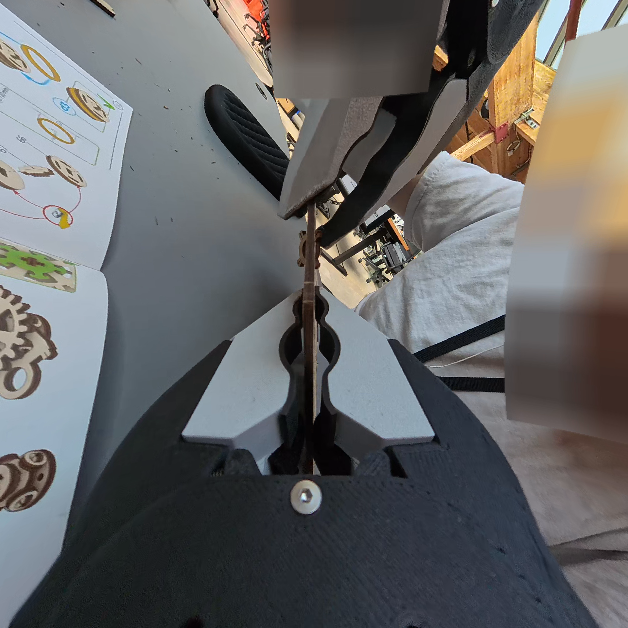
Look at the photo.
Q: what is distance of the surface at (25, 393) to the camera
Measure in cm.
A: 7.8 cm
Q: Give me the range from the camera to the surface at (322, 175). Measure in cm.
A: 10.8 cm
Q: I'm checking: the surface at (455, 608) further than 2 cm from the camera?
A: yes
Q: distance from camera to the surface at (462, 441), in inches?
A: 2.5 in
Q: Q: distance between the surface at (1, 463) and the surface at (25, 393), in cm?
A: 1.8 cm
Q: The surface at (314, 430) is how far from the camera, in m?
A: 0.115 m
